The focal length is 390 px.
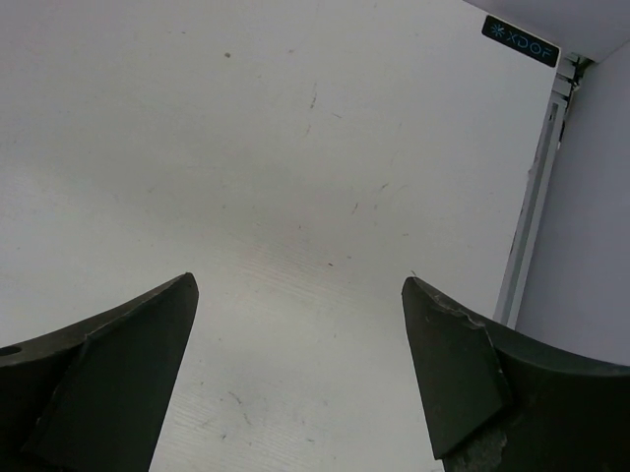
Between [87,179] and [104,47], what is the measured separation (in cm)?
15.2

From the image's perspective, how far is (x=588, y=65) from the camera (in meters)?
0.530

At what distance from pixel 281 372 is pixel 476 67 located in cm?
43.7

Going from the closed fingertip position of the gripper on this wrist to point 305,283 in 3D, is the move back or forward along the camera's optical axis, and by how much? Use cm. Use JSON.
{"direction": "forward", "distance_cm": 25.3}

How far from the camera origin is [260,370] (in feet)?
1.245

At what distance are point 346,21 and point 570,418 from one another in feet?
1.672

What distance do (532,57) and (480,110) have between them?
4.57 inches

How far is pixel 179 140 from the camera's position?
0.411 metres

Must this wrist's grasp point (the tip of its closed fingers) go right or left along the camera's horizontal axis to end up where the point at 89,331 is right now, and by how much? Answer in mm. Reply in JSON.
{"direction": "left", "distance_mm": 46}

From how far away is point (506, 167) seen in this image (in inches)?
18.28

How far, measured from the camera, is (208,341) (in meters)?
0.378

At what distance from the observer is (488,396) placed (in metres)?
0.077

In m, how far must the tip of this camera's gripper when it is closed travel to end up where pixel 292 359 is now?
0.258

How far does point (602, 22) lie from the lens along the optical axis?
472 mm

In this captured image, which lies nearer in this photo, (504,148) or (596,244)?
(596,244)

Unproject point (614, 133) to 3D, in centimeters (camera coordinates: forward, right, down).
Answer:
(43.5, 34.2, -12.4)

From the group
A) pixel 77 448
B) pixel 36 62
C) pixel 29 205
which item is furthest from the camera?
pixel 36 62

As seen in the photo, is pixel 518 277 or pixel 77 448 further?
pixel 518 277

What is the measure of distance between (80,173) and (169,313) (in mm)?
343

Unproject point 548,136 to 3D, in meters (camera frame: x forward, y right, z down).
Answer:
(0.494, 0.302, -0.137)

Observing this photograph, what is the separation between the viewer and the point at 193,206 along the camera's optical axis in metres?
0.400

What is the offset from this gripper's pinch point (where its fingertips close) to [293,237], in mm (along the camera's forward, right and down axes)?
(260, -16, -21)

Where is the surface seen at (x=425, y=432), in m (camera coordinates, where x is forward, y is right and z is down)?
(0.391, 0.113, 0.195)

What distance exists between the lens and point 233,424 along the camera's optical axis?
0.367 meters

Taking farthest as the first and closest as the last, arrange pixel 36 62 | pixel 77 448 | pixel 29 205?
pixel 36 62 → pixel 29 205 → pixel 77 448

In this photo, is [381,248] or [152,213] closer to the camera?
[152,213]

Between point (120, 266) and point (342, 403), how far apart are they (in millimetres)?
259
